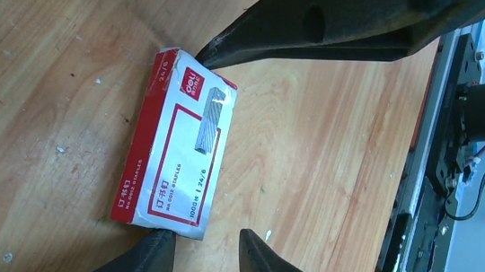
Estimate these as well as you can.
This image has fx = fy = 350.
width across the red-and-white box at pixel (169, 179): 4 cm.
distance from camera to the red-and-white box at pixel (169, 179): 13 cm.
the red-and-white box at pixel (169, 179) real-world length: 7 cm.
